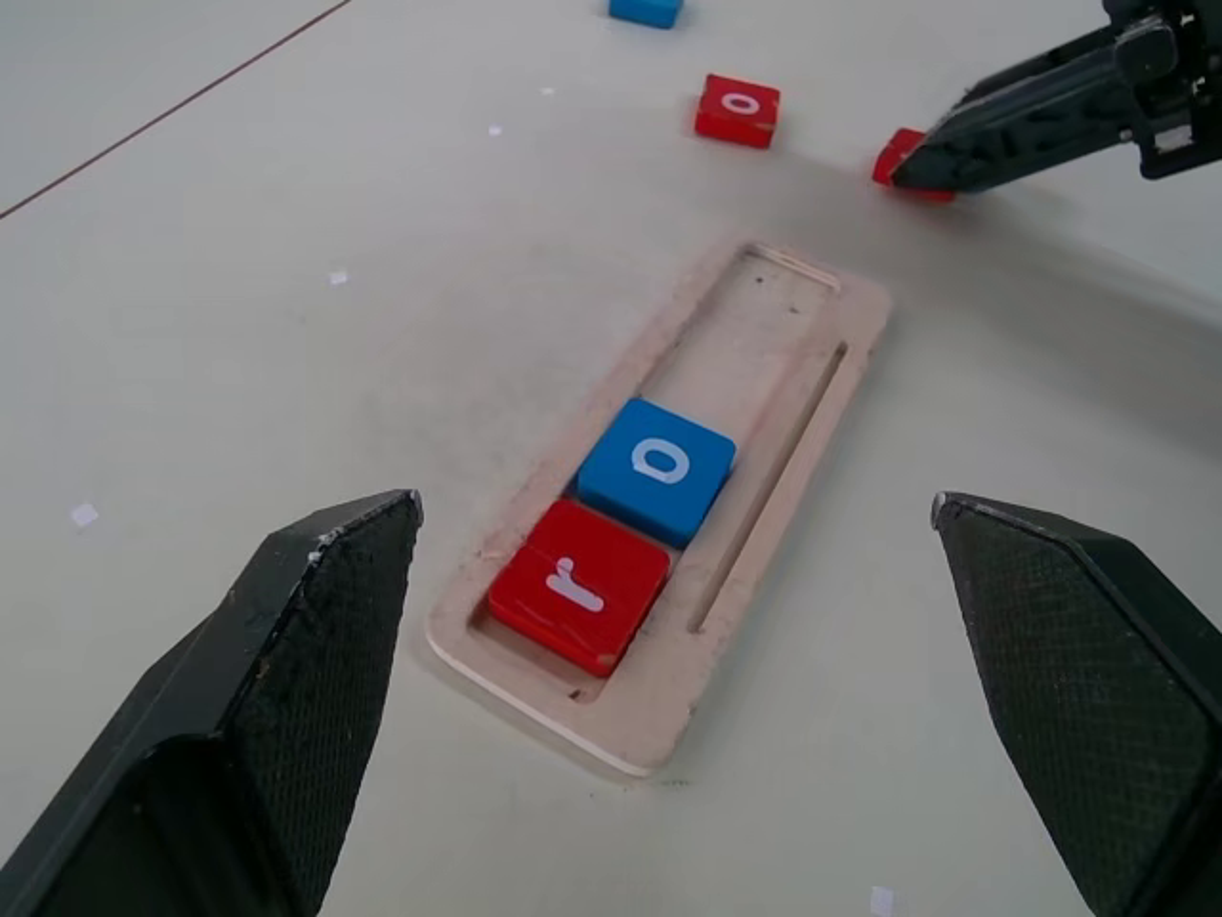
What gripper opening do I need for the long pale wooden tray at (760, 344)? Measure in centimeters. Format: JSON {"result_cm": 5.9}
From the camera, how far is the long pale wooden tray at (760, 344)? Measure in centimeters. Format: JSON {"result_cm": 22.1}
